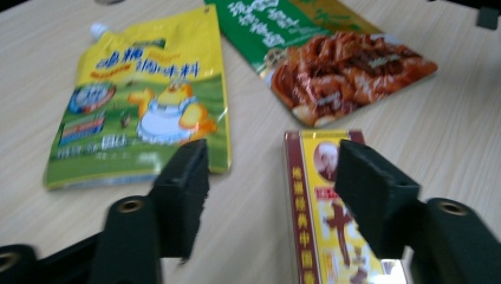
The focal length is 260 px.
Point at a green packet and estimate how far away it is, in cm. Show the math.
Location: (148, 103)
Edges: (67, 105), (225, 87)
Span in pixels = sqrt((225 - 67)^2 + (105 - 87)^2) = 159 px
Actual span ≈ 13.2 cm
Depth = focal length * actual span / span in pixels = 260 * 13.2 / 159 = 21.6 cm
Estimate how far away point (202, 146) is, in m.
0.09
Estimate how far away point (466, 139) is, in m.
0.21
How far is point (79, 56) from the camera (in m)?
0.28
